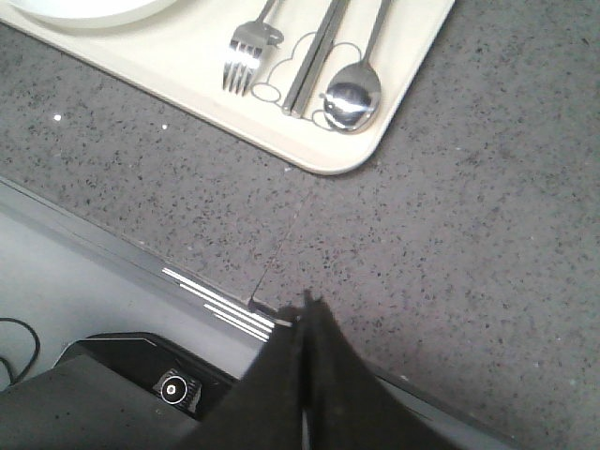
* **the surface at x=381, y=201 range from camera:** 0.292 m
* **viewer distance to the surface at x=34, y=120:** 0.312 m
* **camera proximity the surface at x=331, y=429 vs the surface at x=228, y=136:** The surface at x=331, y=429
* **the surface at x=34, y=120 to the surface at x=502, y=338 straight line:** 0.324 m
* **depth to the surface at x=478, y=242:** 0.281 m
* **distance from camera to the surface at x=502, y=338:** 0.261 m
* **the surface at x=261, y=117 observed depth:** 0.311 m
